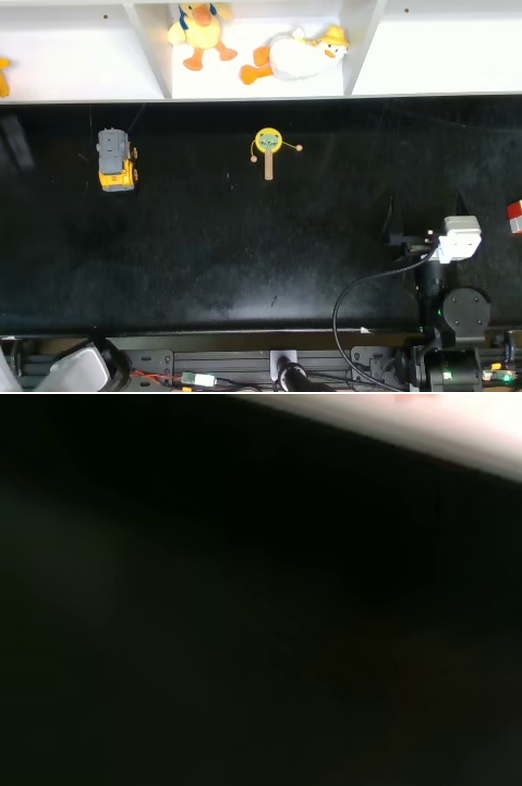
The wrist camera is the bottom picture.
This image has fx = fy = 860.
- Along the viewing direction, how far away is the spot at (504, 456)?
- 0.227 m
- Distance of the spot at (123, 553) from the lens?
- 0.340 m
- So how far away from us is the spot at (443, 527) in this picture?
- 0.320 m
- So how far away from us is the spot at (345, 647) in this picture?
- 0.310 m
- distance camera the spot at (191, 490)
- 0.345 m
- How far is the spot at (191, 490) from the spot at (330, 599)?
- 0.071 m
